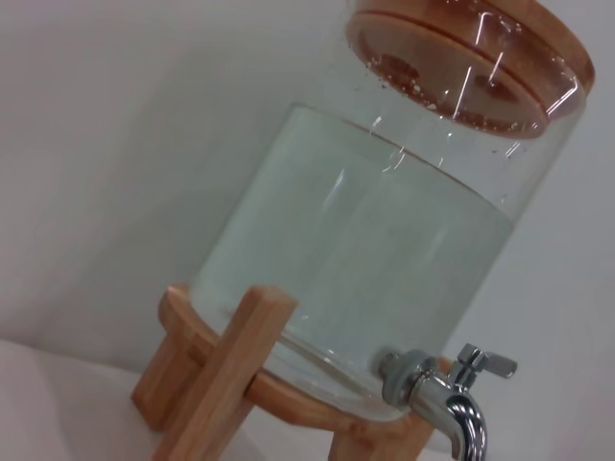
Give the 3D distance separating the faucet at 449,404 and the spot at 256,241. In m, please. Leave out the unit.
0.123
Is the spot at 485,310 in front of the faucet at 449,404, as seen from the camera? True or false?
False
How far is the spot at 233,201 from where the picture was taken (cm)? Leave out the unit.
45.7
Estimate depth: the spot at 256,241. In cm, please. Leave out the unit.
30.3
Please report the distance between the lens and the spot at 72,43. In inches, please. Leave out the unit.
14.6
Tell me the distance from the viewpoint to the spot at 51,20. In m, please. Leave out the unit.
0.362
